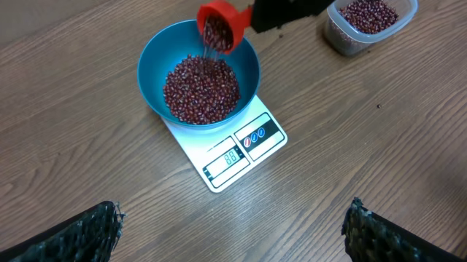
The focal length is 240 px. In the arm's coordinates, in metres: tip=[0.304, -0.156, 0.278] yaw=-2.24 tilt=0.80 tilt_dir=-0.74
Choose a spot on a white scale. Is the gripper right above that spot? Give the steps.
White scale: pixel (226, 149)
Spot straight below the gripper: (220, 215)
Offset right in the image ≈ 0.006 m
Offset up in the image ≈ 0.098 m
Image right, in the arm's axes = (cos(yaw), sin(yaw)) = (cos(-2.24), sin(-2.24)) = (-0.620, -0.784)
Image up, in the arm's axes = (-sin(yaw), cos(yaw)) = (0.784, -0.620)
Move = offset right * image right + offset up * image up = 0.006 * (-0.620, -0.784) + 0.098 * (0.784, -0.620) = (0.073, -0.065) m
Target = tip + move = (0.304, -0.156) + (0.073, -0.065) = (0.377, -0.221) m
Distance to move = sqrt(0.073^2 + (-0.065)^2) = 0.098 m
Lined up (within 0.02 m)? 0.098 >= 0.02, so no
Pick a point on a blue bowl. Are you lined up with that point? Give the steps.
Blue bowl: pixel (177, 42)
Spot straight below the gripper: (220, 215)
Offset right in the image ≈ -0.074 m
Offset up in the image ≈ 0.251 m
Image right, in the arm's axes = (cos(yaw), sin(yaw)) = (cos(-2.24), sin(-2.24)) = (-0.620, -0.784)
Image up, in the arm's axes = (-sin(yaw), cos(yaw)) = (0.784, -0.620)
Move = offset right * image right + offset up * image up = -0.074 * (-0.620, -0.784) + 0.251 * (0.784, -0.620) = (0.243, -0.098) m
Target = tip + move = (0.304, -0.156) + (0.243, -0.098) = (0.547, -0.254) m
Distance to move = sqrt(0.243^2 + (-0.098)^2) = 0.262 m
Lined up (within 0.02 m)? 0.262 >= 0.02, so no
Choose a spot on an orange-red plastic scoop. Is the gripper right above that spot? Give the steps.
Orange-red plastic scoop: pixel (236, 15)
Spot straight below the gripper: (220, 215)
Offset right in the image ≈ 0.009 m
Offset up in the image ≈ 0.219 m
Image right, in the arm's axes = (cos(yaw), sin(yaw)) = (cos(-2.24), sin(-2.24)) = (-0.620, -0.784)
Image up, in the arm's axes = (-sin(yaw), cos(yaw)) = (0.784, -0.620)
Move = offset right * image right + offset up * image up = 0.009 * (-0.620, -0.784) + 0.219 * (0.784, -0.620) = (0.166, -0.143) m
Target = tip + move = (0.304, -0.156) + (0.166, -0.143) = (0.470, -0.299) m
Distance to move = sqrt(0.166^2 + (-0.143)^2) = 0.219 m
Lined up (within 0.02 m)? 0.219 >= 0.02, so no
